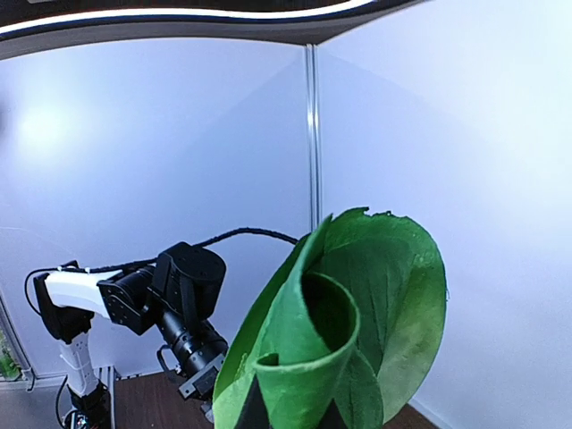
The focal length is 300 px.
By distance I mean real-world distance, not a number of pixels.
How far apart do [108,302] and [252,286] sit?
63.8 centimetres

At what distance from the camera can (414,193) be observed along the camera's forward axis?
0.62 meters

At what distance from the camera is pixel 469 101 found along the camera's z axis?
1.527 ft

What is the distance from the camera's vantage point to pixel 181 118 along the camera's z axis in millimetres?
735

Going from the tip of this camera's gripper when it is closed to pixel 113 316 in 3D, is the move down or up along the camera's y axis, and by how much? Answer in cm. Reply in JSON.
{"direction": "down", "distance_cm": 7.3}

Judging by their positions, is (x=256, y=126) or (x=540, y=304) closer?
(x=540, y=304)

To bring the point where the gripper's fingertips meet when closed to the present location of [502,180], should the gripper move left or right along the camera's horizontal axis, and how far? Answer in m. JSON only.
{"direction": "right", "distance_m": 0.364}

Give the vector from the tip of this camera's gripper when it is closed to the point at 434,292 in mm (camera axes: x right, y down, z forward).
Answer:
(71, -14, 45)

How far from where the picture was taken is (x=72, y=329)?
0.42 m

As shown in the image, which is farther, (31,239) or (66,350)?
(31,239)

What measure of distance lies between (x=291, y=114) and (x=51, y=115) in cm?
68.0

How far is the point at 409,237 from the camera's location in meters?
0.14

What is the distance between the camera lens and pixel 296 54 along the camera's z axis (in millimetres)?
846

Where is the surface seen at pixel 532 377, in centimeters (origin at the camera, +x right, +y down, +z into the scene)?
(44.2, 30.1, 37.3)

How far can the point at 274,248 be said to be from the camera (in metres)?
0.95

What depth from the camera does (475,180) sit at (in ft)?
1.59

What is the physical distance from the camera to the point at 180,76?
0.71 meters

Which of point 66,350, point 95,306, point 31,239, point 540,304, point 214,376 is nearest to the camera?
point 214,376

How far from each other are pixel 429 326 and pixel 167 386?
83.4 cm

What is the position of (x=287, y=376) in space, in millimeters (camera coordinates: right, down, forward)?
(-1, 38, 64)

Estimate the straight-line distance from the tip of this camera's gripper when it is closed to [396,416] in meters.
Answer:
0.72

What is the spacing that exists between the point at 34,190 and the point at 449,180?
96.2 centimetres

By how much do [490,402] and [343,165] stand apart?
70.5cm

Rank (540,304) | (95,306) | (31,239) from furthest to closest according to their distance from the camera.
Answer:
(31,239) > (540,304) > (95,306)

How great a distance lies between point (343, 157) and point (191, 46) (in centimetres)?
52.4

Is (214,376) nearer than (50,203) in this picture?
Yes

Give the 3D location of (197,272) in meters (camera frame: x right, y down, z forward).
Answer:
(-0.090, 0.058, 0.283)
